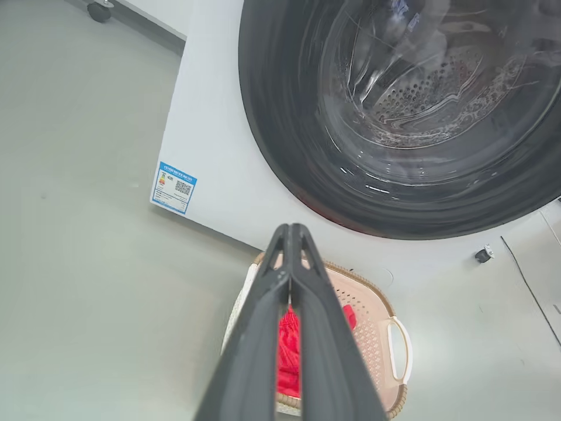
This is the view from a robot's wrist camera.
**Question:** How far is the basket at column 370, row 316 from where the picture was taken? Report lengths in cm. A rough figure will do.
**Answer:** 54 cm

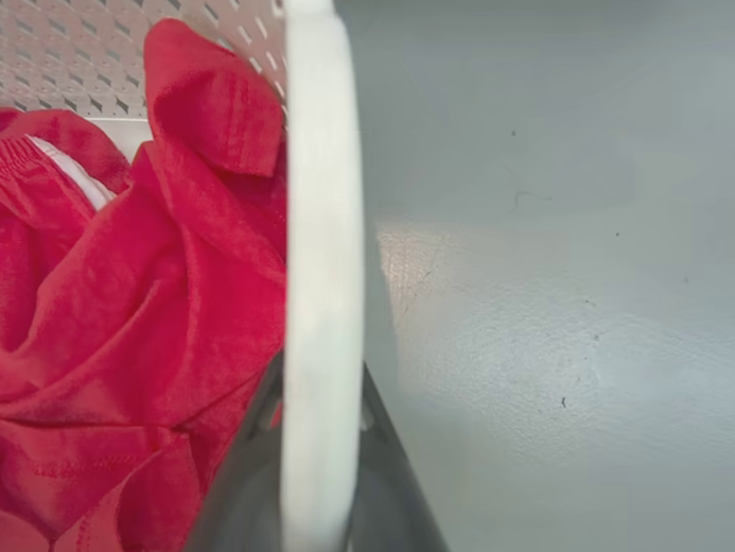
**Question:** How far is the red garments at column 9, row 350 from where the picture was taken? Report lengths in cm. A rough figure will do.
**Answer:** 16 cm

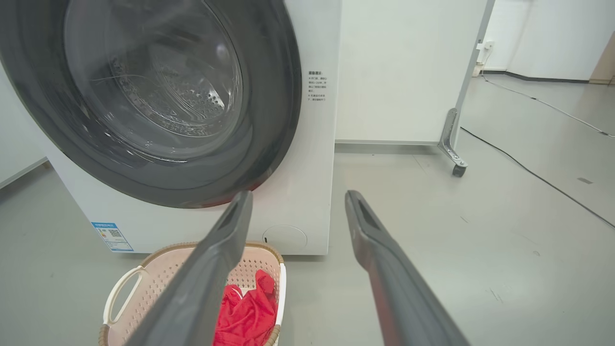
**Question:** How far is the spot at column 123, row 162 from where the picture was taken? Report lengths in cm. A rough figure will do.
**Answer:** 47 cm

